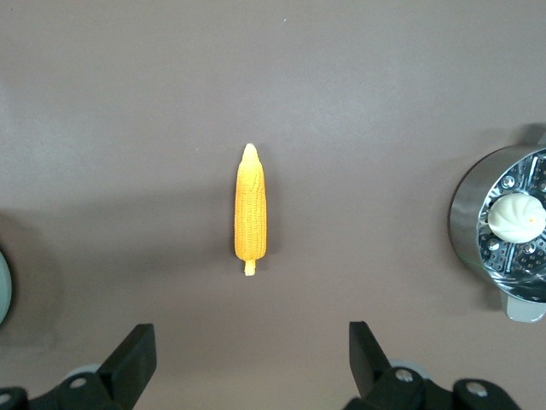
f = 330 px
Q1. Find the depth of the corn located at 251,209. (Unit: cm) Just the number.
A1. 50.1

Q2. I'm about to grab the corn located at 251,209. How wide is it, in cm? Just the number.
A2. 4.7

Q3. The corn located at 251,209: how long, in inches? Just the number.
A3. 8.4

